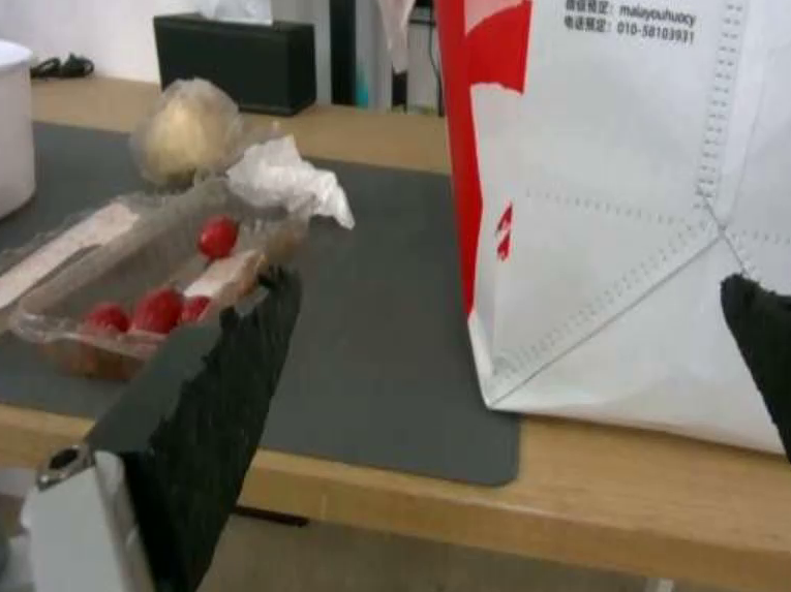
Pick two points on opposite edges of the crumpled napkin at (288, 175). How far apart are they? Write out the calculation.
Actual span ≈ 9.7 cm
Edge pixels: (235, 164), (342, 187)
Apparent span = √((342 − 235)² + (187 − 164)²) = 109 px
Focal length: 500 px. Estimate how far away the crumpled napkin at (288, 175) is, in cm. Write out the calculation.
Distance = focal length × actual span ÷ apparent span = 500 × 9.7 ÷ 109 = 44.5 cm
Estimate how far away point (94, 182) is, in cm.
48.7
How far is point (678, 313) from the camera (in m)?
0.255
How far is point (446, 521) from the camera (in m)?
0.258
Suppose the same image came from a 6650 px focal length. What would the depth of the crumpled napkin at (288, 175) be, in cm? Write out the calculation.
Distance = focal length × actual span ÷ apparent span = 6650 × 9.7 ÷ 109 = 591.8 cm
